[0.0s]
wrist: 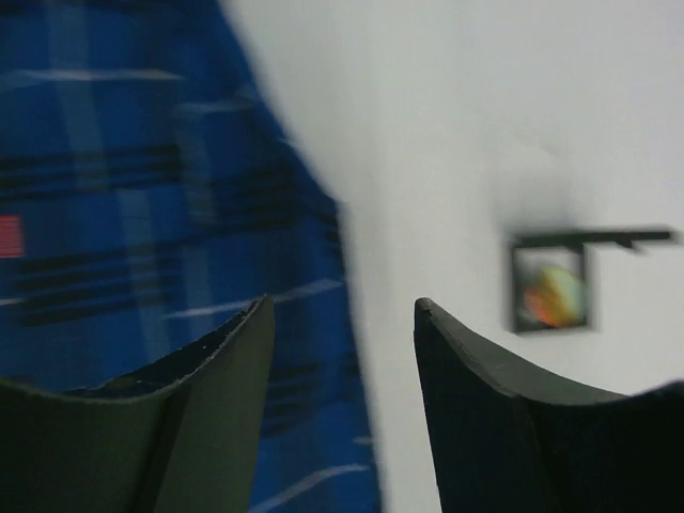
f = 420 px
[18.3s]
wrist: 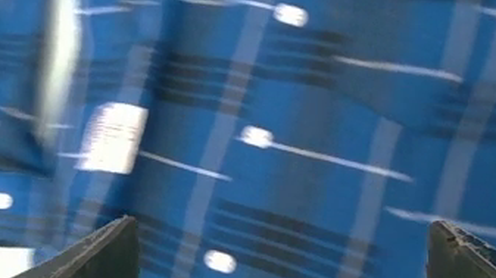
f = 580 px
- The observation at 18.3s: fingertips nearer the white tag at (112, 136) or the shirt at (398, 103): The shirt
